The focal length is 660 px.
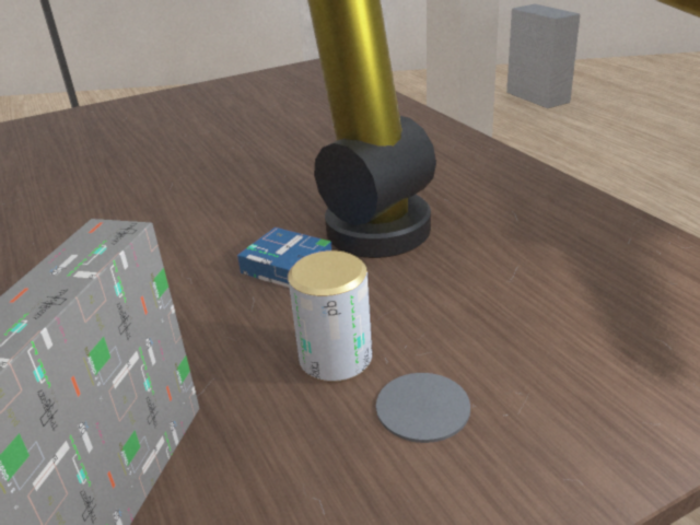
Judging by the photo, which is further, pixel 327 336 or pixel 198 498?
pixel 327 336

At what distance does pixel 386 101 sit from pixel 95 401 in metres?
0.480

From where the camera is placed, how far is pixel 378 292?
0.775m

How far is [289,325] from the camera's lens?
2.403ft

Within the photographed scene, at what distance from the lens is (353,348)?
0.631 meters

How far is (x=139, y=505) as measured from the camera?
0.536 metres

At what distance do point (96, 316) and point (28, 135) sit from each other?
1018mm

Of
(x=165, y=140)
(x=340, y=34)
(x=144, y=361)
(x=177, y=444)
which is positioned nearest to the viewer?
(x=144, y=361)

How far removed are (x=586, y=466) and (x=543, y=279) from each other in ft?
0.908

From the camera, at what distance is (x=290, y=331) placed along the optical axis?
72.2 centimetres

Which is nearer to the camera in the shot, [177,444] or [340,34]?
[177,444]

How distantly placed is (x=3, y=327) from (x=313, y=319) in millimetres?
267

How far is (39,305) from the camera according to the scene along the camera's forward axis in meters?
0.433

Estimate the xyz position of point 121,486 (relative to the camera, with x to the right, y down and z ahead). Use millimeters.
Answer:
(-175, 172, 508)

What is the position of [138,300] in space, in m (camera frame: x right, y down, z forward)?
(-0.164, 0.029, 0.512)

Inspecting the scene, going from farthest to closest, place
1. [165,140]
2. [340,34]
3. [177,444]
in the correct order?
[165,140] > [340,34] > [177,444]

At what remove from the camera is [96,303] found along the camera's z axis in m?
0.460

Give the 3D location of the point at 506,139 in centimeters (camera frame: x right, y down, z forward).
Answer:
(67.6, -53.0, 285.1)

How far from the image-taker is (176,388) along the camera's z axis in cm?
58.3

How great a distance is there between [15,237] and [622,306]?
81.4cm

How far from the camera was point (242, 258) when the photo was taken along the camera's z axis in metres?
0.813

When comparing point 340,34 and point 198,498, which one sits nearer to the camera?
point 198,498

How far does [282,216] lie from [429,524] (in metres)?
0.544
